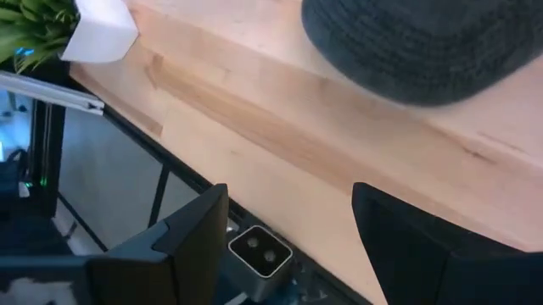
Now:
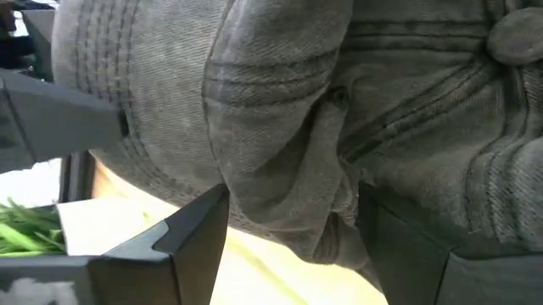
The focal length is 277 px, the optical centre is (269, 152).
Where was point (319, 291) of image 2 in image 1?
out of view
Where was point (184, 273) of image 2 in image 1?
on the gripper
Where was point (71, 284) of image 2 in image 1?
on the gripper
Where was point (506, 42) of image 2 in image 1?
out of view
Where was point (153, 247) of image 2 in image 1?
on the gripper
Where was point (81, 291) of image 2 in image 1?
on the gripper
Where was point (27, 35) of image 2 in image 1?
out of view
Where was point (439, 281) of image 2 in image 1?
on the gripper
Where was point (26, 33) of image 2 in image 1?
out of view
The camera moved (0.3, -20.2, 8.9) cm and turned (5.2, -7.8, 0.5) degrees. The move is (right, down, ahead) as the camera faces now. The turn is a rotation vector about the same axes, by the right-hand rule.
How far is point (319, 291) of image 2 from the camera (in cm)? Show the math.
Match in image 1: out of view, so can't triangulate
Estimated depth ≈ 14.9 cm
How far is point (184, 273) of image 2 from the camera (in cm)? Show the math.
Match in image 1: it moves with the camera, so can't triangulate
Estimated depth ≈ 6.4 cm
